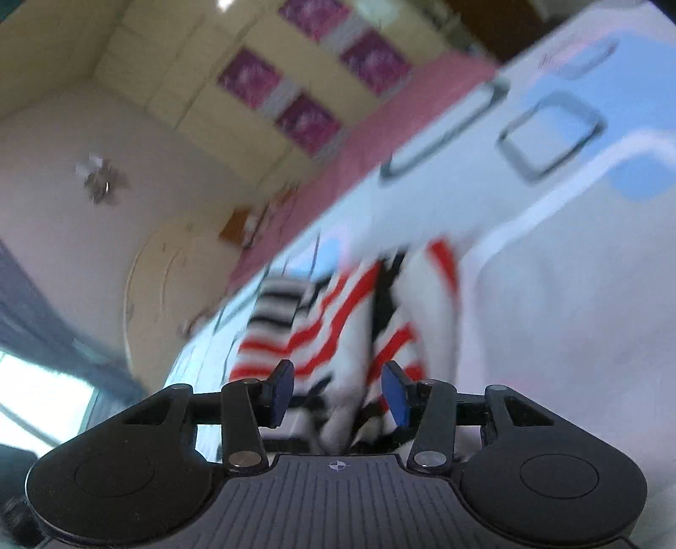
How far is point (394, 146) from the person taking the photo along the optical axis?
1156 millimetres

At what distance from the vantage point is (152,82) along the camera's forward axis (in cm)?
191.3

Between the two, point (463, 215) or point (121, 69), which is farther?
point (121, 69)

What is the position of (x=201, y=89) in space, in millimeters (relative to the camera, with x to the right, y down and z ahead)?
(-1151, -1683, 2041)

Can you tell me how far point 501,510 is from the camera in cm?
3.9

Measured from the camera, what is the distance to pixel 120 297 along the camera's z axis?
4.611 ft

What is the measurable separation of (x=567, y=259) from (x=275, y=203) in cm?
239.5

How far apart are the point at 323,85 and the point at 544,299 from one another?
98.89 inches

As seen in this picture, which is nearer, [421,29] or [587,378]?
[587,378]

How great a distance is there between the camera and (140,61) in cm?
174.6

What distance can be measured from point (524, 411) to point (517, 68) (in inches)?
19.50

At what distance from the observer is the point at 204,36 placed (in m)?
1.700

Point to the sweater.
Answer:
(334, 321)

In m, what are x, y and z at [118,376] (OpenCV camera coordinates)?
(-0.999, 0.384, 1.134)

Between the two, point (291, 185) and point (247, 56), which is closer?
point (247, 56)

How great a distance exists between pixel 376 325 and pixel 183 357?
851 millimetres

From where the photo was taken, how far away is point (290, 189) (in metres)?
2.646

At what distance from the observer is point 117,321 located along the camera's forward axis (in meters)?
1.335
